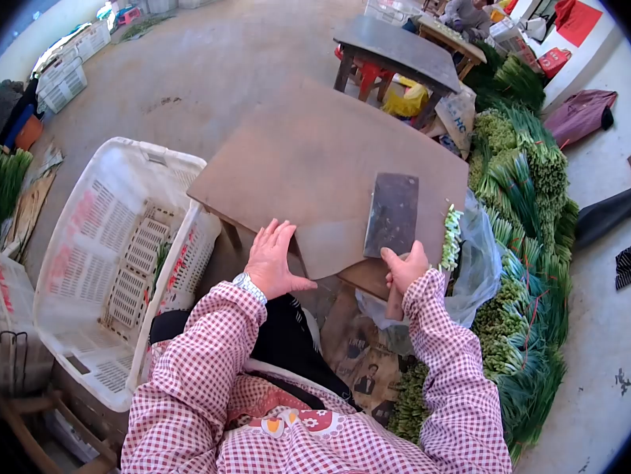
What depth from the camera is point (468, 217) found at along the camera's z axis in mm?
723

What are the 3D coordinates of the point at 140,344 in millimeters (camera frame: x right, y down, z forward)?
(-380, 231, 384)

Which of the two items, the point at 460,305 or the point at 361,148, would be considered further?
the point at 460,305

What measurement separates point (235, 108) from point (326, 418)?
118.4 centimetres

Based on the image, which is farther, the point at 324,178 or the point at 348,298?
the point at 348,298

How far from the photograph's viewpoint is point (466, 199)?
736 millimetres

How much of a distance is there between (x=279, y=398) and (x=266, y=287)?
180 mm

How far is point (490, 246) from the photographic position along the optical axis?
609mm

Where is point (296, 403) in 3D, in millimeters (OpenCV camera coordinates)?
(-29, 258, 311)

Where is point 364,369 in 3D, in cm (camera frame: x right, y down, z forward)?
(17.5, 47.2, 75.9)

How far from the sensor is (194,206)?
495 mm

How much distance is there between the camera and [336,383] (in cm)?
39.0

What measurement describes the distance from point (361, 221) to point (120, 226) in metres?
0.897

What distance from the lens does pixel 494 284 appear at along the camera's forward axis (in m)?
0.561

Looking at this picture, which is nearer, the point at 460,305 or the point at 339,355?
the point at 460,305

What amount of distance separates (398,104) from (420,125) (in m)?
0.181

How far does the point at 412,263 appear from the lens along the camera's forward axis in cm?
38.8

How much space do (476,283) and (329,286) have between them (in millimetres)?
521

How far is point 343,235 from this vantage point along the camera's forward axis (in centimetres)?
45.0

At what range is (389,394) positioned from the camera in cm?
73.5

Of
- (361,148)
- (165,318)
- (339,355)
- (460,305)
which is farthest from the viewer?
(339,355)

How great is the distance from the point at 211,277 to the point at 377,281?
23.24 inches

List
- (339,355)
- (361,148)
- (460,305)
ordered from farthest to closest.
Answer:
(339,355)
(460,305)
(361,148)
